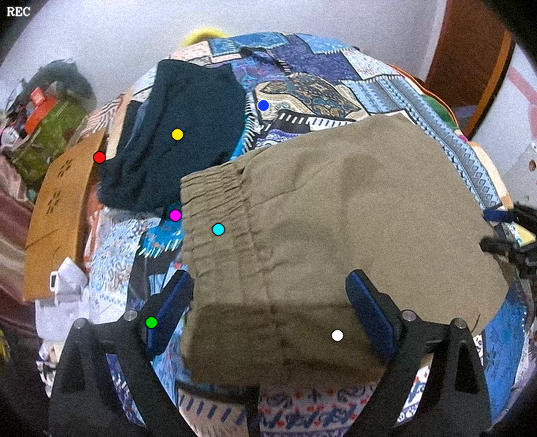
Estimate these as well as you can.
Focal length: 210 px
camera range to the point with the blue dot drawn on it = 30 centimeters.
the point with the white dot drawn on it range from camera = 9 centimeters.
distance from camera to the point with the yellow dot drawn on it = 30 centimeters.
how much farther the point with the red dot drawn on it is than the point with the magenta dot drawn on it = 12 centimeters.
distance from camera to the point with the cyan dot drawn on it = 14 centimeters.
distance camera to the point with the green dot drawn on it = 6 centimeters.
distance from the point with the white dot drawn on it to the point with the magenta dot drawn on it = 30 centimeters.
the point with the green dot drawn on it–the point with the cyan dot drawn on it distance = 8 centimeters.
